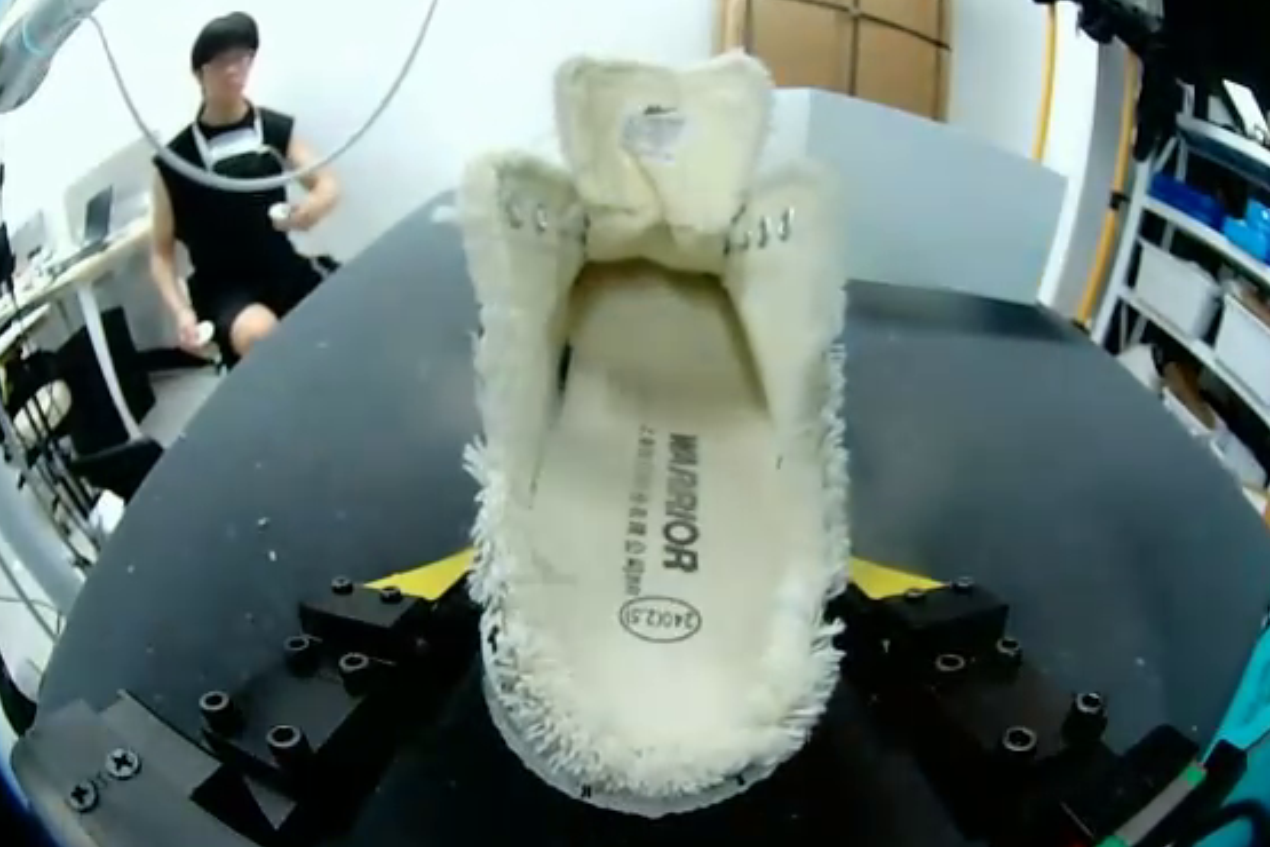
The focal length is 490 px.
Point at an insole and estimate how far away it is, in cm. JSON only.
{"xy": [660, 500], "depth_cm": 12.4}
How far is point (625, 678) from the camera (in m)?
0.082
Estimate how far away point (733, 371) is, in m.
0.159
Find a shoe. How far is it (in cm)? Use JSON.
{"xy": [660, 454], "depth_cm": 13.8}
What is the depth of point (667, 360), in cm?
16.5
